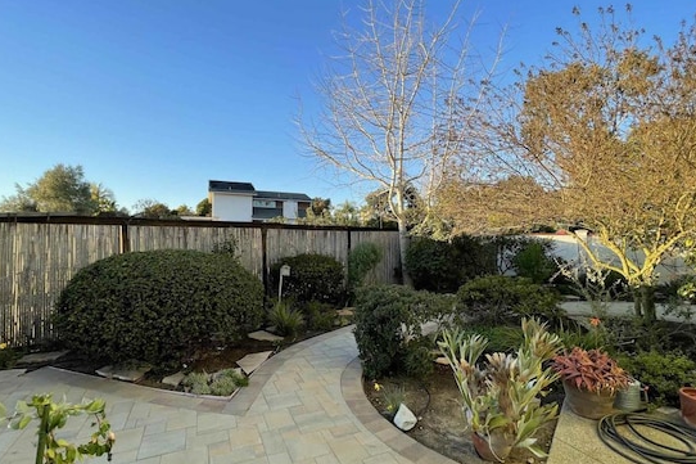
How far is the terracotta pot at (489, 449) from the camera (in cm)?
244.9
